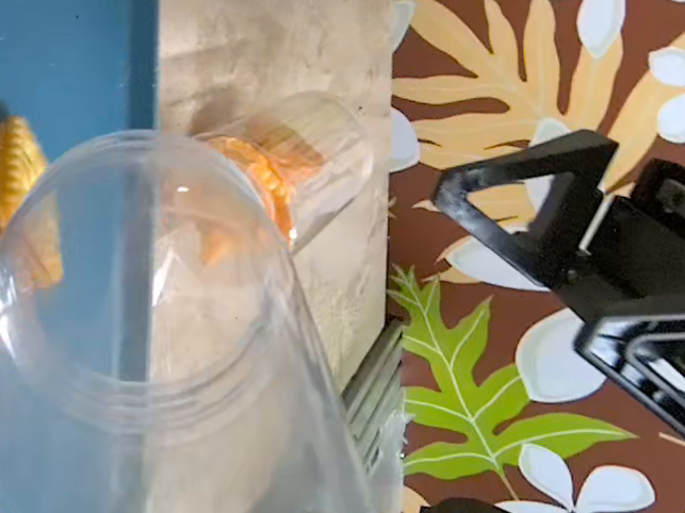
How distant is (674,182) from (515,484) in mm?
565

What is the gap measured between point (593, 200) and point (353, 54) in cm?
27.1

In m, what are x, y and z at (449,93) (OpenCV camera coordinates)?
(0.095, -0.154, 0.761)

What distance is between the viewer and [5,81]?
20.0cm

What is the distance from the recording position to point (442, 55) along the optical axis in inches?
29.63

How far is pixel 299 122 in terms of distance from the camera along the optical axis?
1.158 feet

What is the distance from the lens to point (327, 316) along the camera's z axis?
57.3 centimetres

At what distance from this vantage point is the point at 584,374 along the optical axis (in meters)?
0.80

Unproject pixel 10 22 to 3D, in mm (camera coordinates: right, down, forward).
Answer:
(-102, -68, 199)

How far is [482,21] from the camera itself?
736mm

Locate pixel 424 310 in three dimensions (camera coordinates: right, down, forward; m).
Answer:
(0.075, 0.052, 0.828)

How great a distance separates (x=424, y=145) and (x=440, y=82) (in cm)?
6.1

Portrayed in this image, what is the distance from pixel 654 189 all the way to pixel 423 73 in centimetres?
44.1

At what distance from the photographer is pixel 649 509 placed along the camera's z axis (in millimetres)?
810

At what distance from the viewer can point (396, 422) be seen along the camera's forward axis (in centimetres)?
81.7

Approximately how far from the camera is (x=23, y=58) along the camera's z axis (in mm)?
207
